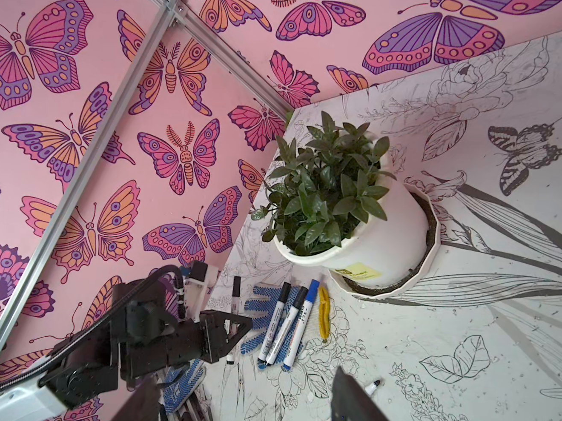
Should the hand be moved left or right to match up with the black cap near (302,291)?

right

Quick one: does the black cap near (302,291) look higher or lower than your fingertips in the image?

higher

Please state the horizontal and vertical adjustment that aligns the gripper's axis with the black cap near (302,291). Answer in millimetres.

98 mm right and 212 mm down

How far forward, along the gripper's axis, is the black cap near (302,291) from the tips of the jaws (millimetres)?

317 mm

